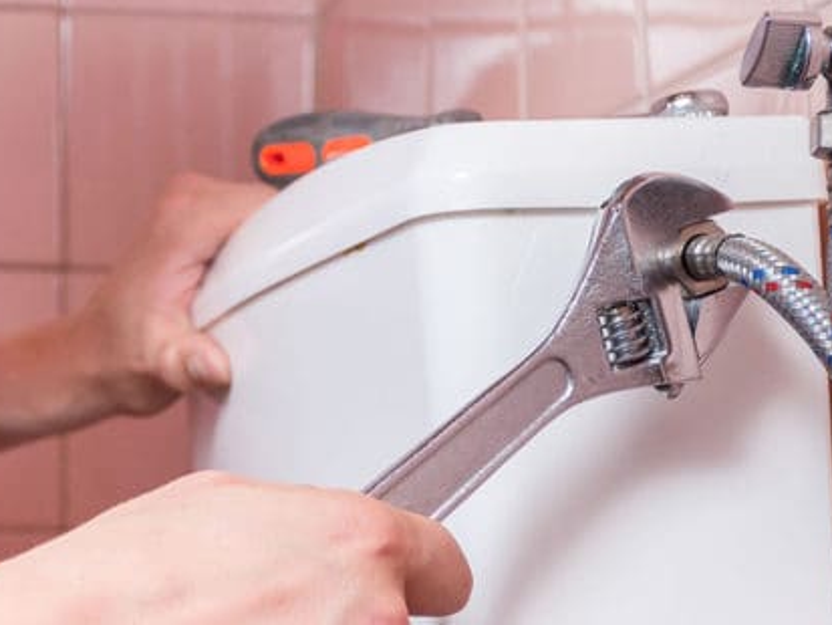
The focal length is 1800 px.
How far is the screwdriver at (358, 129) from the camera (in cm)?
80.5
